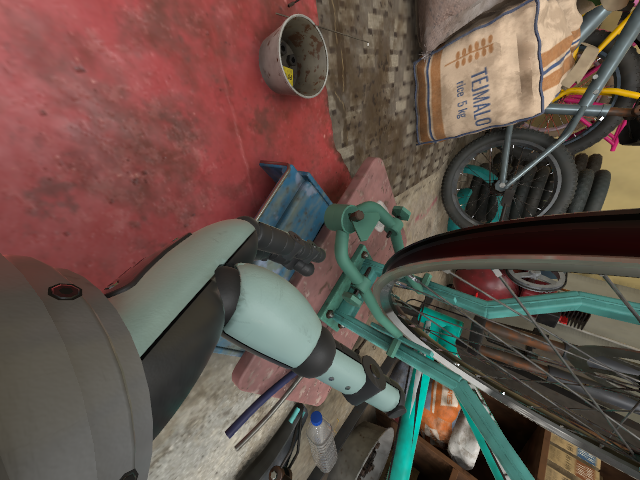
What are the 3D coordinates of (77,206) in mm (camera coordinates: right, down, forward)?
(-240, -33, 250)

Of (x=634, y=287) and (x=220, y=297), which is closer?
(x=220, y=297)

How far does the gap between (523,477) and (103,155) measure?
52.3cm

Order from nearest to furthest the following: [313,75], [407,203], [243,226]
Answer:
[243,226] < [313,75] < [407,203]

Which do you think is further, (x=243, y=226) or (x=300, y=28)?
(x=300, y=28)

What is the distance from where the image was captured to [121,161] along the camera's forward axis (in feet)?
0.873

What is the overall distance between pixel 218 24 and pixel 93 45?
136mm

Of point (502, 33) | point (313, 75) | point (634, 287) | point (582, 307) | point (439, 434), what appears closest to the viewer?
point (582, 307)

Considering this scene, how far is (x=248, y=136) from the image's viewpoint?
0.364 meters

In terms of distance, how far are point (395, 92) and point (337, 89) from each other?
0.226m

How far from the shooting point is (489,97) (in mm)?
583

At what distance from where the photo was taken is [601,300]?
294 millimetres

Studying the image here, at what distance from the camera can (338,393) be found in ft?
2.675

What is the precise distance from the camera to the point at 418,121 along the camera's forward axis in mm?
719

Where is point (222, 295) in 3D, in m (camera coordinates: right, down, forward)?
(-0.028, 0.016, 0.072)

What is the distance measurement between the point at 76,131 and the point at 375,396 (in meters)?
0.328

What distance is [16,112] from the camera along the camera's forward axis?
0.208 metres

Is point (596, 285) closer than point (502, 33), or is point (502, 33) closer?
point (502, 33)

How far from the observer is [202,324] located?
6.1 centimetres

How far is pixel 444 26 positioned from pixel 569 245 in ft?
2.130

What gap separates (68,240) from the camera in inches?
9.89

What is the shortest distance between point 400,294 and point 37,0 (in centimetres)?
106.2

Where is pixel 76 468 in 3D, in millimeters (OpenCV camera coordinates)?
(-28, 26, 29)
